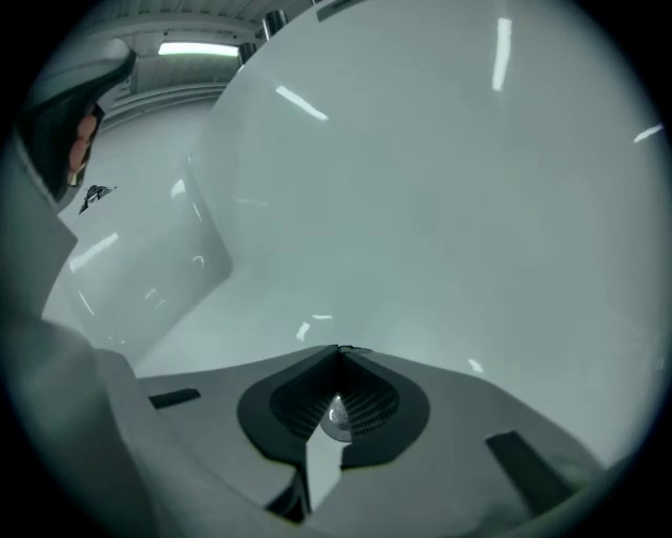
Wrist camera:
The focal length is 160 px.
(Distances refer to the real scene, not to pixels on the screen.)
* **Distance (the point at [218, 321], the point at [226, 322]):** 2.7 cm
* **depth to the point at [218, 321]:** 39.2 cm
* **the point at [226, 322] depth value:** 39.3 cm
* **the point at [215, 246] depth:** 40.5 cm
